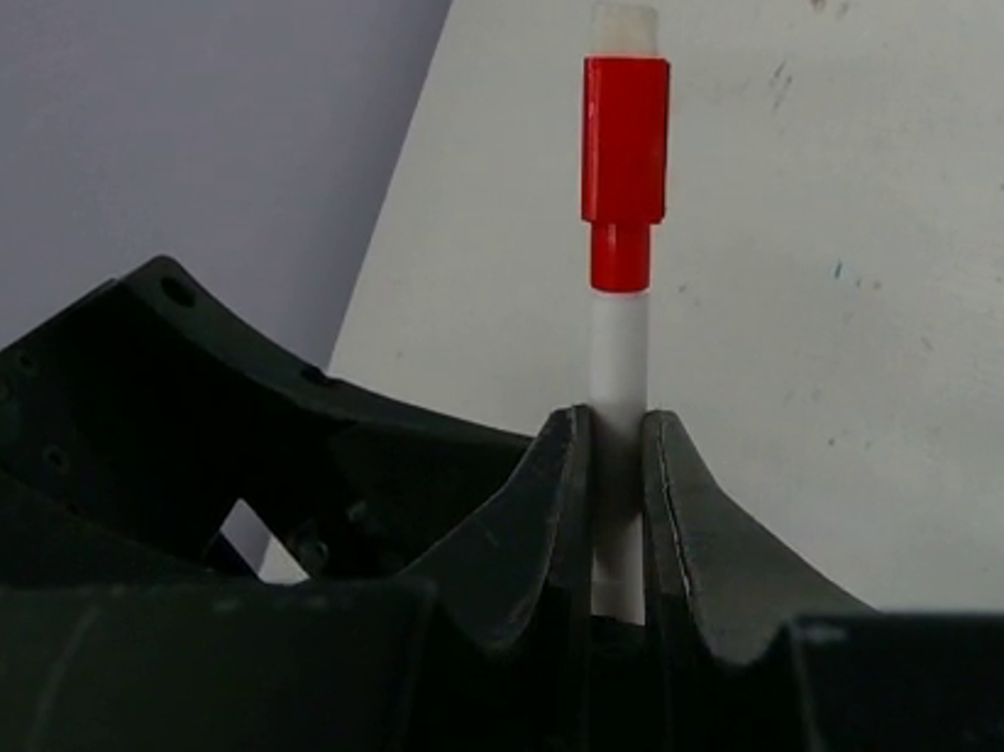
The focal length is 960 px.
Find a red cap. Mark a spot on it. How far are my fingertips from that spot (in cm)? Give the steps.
Where the fingertips would meet: pixel (616, 399), depth: about 14.9 cm
Red cap: pixel (624, 86), depth: about 12.9 cm
Forward = object depth - fingertip depth = 12.9 - 14.9 = -2.0 cm
Right of the fingertips: about 0.1 cm
Down from the fingertips: about -4.4 cm
Straight-line distance = sqrt(forward^2 + right^2 + down^2) = sqrt((-2.0)^2 + 0.1^2 + (-4.4)^2) = 4.8 cm
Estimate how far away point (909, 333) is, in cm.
33.1
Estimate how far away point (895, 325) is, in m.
0.34
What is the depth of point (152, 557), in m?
0.13
